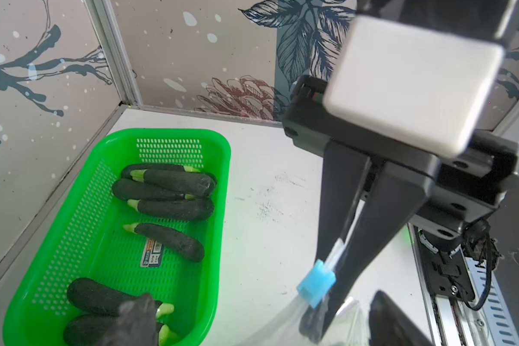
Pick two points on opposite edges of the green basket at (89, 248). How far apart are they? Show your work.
Physical span ≈ 26.3 cm
Opposite edges: (44, 240), (219, 256)
Span in the image = sqrt((219 - 44)^2 + (256 - 240)^2) = 176 px
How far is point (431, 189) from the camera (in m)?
0.117
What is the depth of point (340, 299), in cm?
12.1
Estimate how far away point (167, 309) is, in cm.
43.8
